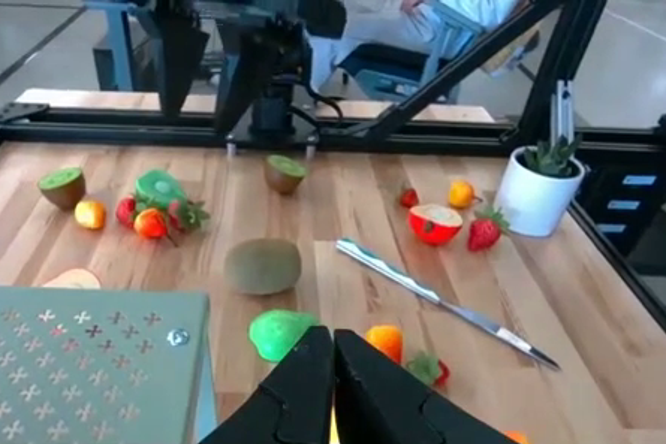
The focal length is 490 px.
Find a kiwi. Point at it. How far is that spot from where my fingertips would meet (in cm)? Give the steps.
Where the fingertips would meet: at (330, 357), depth ≈ 11.0 cm
Kiwi: at (62, 186), depth ≈ 51.8 cm
Ahead = object depth − fingertip depth = 51.8 − 11.0 = 40.8 cm
Right of the fingertips ≈ -25.0 cm
Down from the fingertips ≈ -11.2 cm
Distance = √(ahead² + right² + down²) = √(40.8² + (-25.0)² + (-11.2)²) = 49.1 cm
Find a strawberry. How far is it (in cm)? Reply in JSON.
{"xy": [490, 224], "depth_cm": 50.9}
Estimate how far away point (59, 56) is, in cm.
340.8
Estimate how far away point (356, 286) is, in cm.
46.8
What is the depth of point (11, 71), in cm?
318.5
